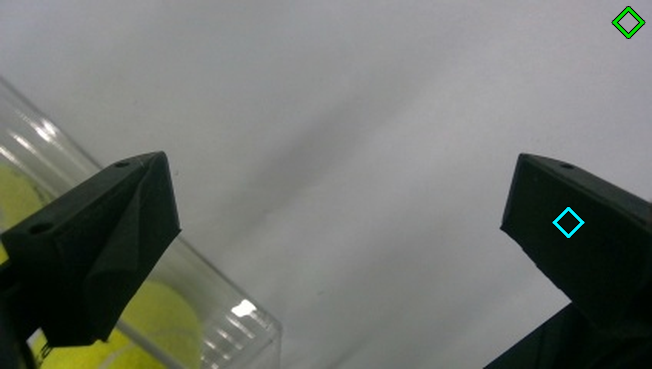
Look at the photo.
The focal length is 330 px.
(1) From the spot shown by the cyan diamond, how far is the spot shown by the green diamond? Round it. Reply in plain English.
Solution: Between the spot shown by the cyan diamond and the spot shown by the green diamond, the distance is 17cm.
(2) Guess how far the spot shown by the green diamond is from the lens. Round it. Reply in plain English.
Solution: In this image, the depth of the spot shown by the green diamond is roughly 18cm.
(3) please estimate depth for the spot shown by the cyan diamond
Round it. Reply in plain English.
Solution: From where the picture was taken, the spot shown by the cyan diamond is about 7cm away.
